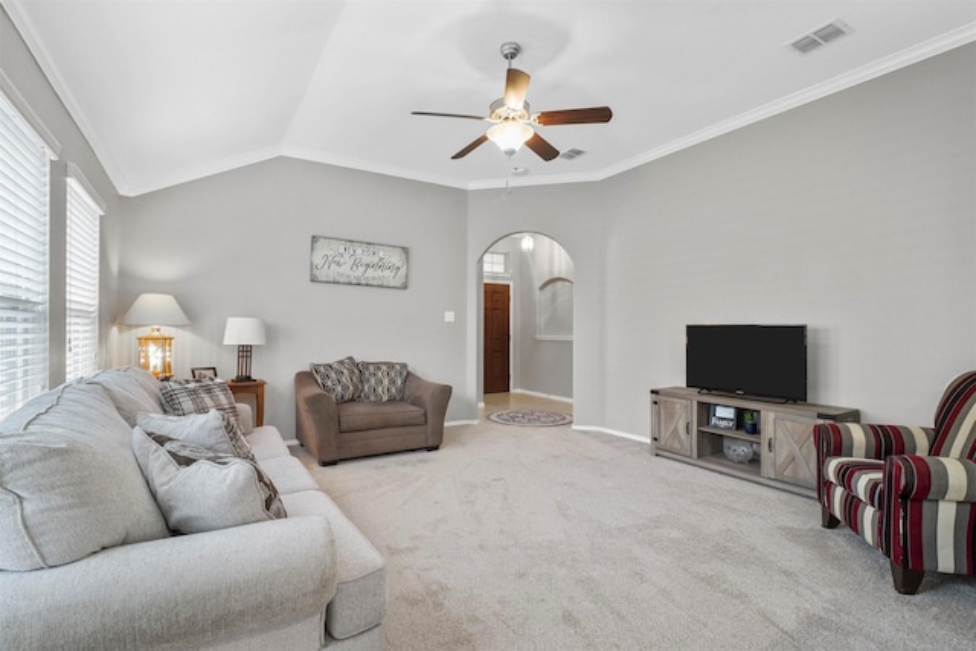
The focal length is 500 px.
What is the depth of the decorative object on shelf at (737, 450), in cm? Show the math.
Opposite edges: (722, 450), (755, 450)
Real span ≈ 26.7 cm
Span in pixels = 755 - 722 = 33 px
Depth = focal length · real span / span in pixels = 500 · 26.7 / 33 = 404.5 cm
